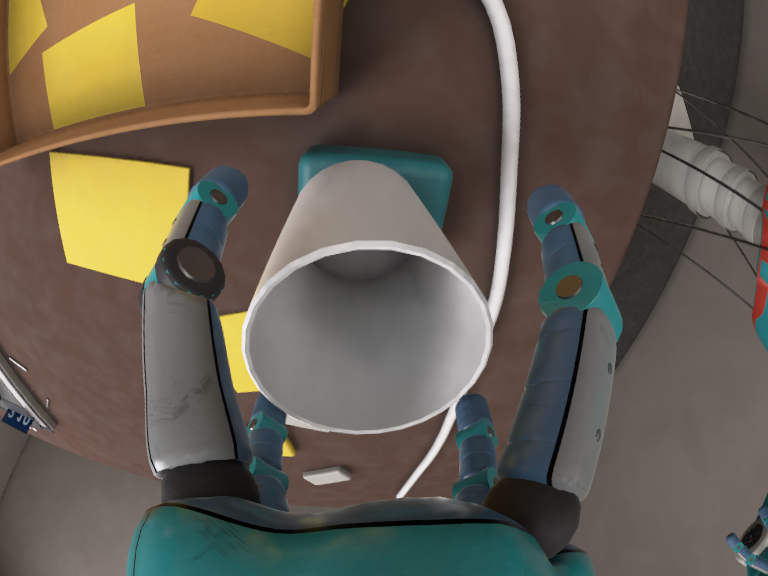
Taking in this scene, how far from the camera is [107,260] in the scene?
1.023 ft

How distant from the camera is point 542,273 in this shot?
1.160 feet

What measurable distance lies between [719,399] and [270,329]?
174.0 centimetres

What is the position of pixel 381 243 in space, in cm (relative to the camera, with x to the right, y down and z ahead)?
(-0.1, -1.4, 10.6)

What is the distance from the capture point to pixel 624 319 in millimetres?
1444

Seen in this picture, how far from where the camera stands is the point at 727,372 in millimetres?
893

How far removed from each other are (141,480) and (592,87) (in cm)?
362.2

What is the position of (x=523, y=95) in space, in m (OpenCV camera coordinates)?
(0.119, -0.164, 0.244)

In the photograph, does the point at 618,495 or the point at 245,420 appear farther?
the point at 618,495

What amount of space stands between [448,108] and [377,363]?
0.21 metres

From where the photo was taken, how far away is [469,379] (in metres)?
0.14

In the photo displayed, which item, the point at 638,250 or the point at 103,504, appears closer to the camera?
the point at 638,250

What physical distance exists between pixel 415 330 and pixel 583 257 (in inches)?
5.72

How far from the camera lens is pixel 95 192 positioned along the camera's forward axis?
263 millimetres

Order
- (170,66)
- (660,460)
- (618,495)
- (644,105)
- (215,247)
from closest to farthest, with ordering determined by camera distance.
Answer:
(215,247) → (170,66) → (644,105) → (660,460) → (618,495)

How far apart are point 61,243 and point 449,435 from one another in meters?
0.66

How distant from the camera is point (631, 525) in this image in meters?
1.23

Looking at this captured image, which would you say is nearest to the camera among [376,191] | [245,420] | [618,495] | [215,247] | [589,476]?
[589,476]

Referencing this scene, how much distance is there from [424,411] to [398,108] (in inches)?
8.91

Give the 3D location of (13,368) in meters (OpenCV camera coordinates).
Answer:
(-0.885, 0.192, 0.454)

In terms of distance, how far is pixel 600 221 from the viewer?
316mm

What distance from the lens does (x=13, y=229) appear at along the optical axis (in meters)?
0.27

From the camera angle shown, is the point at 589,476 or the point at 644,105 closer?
the point at 589,476
